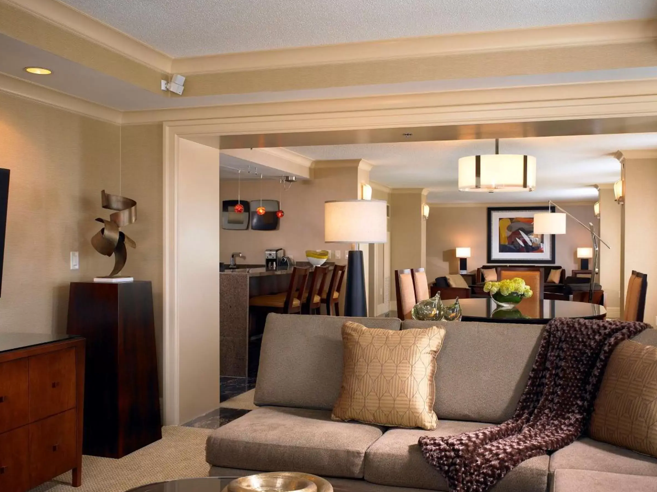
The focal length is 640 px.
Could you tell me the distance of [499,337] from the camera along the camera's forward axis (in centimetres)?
293

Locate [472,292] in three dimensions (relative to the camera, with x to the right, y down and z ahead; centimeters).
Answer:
(222, 71, 983)

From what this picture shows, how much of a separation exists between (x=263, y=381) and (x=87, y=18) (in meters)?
2.08

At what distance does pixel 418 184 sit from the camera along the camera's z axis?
36.2ft

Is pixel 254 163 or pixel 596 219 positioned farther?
pixel 596 219

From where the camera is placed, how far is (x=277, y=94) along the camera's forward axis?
13.3 ft

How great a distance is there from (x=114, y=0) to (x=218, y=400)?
2947mm

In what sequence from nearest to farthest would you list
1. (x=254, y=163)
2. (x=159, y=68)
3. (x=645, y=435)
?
(x=645, y=435)
(x=159, y=68)
(x=254, y=163)

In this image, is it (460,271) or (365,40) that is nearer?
(365,40)

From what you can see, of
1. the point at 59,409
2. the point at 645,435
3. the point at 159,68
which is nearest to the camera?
the point at 645,435

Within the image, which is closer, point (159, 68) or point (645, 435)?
point (645, 435)

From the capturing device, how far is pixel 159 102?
4.26m

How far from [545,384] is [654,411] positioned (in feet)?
1.76

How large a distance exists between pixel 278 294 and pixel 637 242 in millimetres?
4121

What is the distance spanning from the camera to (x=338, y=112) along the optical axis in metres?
4.12

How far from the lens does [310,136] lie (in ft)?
14.2

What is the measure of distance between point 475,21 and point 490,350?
174cm

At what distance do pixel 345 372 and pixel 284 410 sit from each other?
392 millimetres

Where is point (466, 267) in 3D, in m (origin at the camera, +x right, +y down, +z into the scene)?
(3.19, 0.49, 14.69)

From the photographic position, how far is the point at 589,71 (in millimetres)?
3403

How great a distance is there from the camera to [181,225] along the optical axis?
4.50m

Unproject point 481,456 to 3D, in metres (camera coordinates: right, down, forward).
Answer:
(0.56, 0.77, 2.31)

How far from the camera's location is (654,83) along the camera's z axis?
3537 mm
